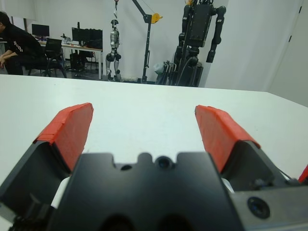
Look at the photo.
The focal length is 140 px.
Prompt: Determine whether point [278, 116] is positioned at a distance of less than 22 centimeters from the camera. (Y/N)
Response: N

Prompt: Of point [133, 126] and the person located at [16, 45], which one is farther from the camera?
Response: person located at [16, 45]

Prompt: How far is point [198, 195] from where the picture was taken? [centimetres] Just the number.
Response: 4.5

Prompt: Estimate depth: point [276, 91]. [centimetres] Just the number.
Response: 206.5

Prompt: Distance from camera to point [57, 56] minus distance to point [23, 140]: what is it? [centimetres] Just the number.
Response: 220.9

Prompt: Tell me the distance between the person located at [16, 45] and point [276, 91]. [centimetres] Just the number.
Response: 365.9

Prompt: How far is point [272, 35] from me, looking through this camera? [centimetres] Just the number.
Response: 187.1

